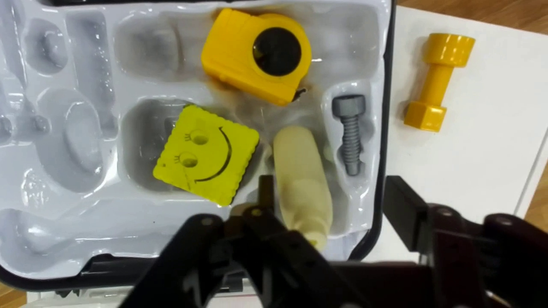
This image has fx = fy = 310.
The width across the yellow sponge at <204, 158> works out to 49mm.
